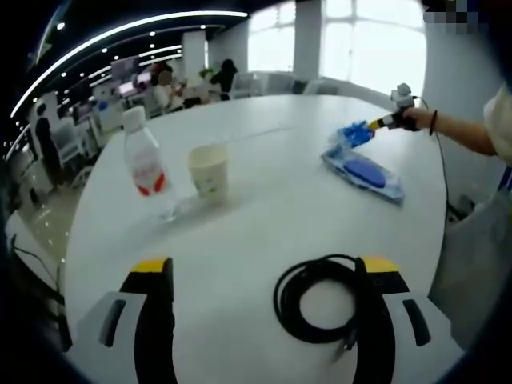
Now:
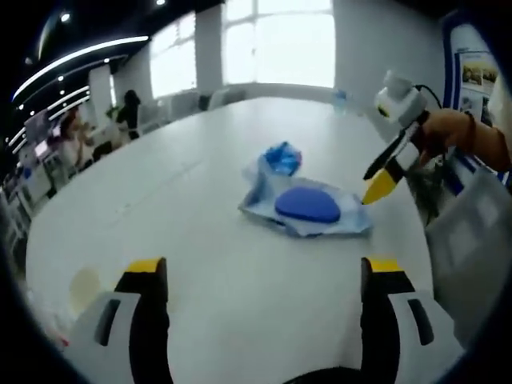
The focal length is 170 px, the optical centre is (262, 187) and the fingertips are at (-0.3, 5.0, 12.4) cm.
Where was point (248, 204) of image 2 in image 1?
[327, 155]
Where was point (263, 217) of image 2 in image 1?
[334, 166]
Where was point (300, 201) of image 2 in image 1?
[361, 168]
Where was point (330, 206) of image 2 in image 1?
[379, 178]
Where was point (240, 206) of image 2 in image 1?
[321, 155]
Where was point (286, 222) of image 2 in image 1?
[348, 174]
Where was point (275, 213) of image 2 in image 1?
[343, 168]
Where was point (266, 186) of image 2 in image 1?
[341, 152]
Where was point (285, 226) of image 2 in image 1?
[346, 175]
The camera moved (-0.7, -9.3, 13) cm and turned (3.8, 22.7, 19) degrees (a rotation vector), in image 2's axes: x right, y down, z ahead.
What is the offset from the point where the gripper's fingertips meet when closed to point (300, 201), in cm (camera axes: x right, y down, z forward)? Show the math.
Match in image 1: (361, 168)
Lens distortion: too large to triangulate
Estimated depth ≈ 27.9 cm
Right of the camera = (x - centre x) · depth / focal length = (300 - 262) · 27.9 / 170 = 6.2 cm
Down from the camera = (y - centre y) · depth / focal length = (201 - 187) · 27.9 / 170 = 2.3 cm
From the fingertips = (right, down, depth) - fingertips = (6.2, 2.3, 27.9) - (-0.3, 5.0, 12.4) = (6.5, -2.7, 15.5) cm
Between the fingers? no
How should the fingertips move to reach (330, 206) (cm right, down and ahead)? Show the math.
Match in image 1: (379, 178)
Lens distortion: too large to triangulate
Estimated depth ≈ 26.7 cm
Right of the camera ≈ 11.2 cm
Down from the camera ≈ 3.2 cm
From the fingertips = (right, down, depth) - fingertips = (11.2, 3.2, 26.7) - (-0.3, 5.0, 12.4) = (11.5, -1.8, 14.3) cm
Between the fingers? no
